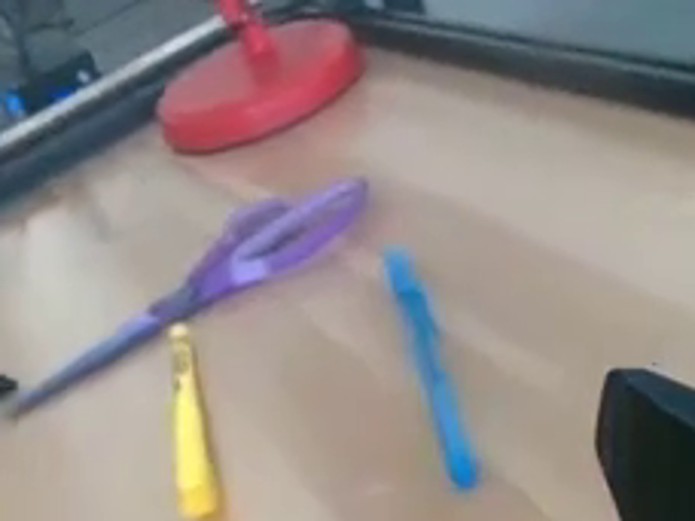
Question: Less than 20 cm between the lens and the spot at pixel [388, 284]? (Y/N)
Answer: N

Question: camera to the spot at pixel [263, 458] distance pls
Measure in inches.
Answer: I'd say 14.5 in.

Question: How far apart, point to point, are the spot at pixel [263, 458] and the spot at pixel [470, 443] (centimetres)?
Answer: About 7.8 cm, straight-line.

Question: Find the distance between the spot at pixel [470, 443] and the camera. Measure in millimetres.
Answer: It's roughly 341 mm from the lens.

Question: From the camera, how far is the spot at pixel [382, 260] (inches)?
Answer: 18.3 in, roughly.

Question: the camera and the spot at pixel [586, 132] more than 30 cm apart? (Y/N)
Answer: Y

